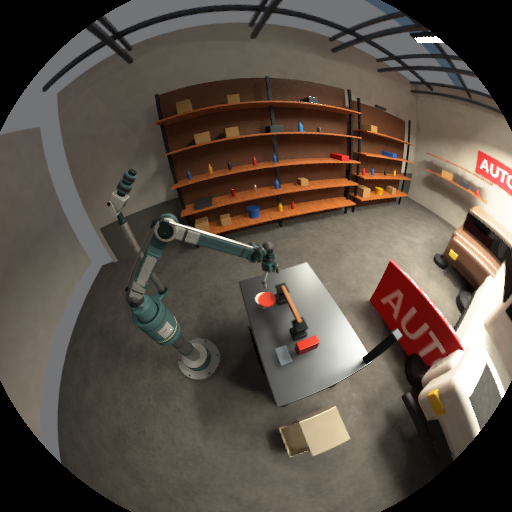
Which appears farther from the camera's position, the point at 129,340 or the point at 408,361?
the point at 129,340

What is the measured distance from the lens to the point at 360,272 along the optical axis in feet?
8.354

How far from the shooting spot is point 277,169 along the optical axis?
3.057 metres

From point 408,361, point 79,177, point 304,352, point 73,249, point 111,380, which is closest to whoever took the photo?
point 304,352

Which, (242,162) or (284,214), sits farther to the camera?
(284,214)

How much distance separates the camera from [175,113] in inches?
82.04

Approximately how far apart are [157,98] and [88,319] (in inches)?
175.82

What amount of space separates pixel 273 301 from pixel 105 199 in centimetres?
428.6

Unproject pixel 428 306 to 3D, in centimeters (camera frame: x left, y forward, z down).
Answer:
(-176.5, 106.2, 51.7)

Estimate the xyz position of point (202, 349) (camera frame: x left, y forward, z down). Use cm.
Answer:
(62.8, 174.4, 109.8)

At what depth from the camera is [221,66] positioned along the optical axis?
1.836m

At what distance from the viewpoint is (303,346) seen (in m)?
0.877

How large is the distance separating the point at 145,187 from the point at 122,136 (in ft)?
4.364

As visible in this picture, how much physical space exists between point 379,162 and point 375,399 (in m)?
5.558

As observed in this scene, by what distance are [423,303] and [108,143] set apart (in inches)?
225.31

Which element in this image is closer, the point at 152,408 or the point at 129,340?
the point at 152,408

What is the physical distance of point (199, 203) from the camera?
3019mm

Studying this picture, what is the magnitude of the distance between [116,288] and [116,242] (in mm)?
1309

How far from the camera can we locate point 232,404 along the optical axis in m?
1.337

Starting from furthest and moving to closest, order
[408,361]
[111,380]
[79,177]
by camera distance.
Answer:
1. [79,177]
2. [111,380]
3. [408,361]

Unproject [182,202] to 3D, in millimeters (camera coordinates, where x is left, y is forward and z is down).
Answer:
(1403, 2966, -1022)

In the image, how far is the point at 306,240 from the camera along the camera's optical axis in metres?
3.414

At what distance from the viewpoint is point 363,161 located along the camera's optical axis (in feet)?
11.592
